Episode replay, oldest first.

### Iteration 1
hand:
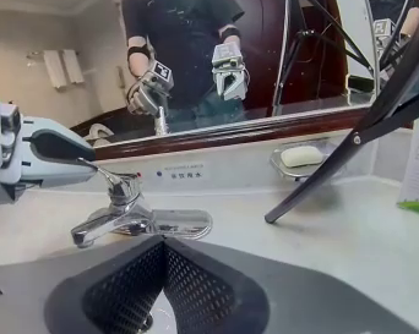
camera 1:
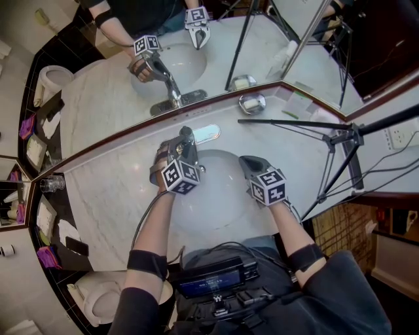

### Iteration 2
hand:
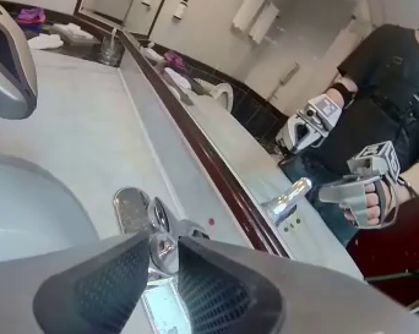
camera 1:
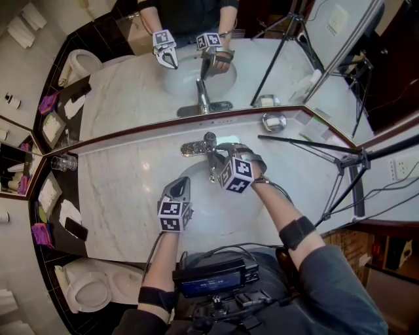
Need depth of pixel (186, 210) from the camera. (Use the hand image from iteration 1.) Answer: ~0.345 m
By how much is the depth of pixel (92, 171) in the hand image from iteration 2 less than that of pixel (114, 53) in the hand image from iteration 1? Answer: 1.184 m
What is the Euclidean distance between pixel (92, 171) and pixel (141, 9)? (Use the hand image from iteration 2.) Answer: ~1.252 m
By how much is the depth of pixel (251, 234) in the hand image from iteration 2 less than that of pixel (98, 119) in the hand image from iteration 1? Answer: 1.458 m
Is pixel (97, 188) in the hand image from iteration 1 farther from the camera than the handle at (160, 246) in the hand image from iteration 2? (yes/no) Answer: Yes
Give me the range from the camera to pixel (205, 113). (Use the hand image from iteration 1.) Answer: ~0.871 m
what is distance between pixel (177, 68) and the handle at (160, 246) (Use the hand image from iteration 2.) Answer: ~1.286 m
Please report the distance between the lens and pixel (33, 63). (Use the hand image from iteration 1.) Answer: ~0.943 m
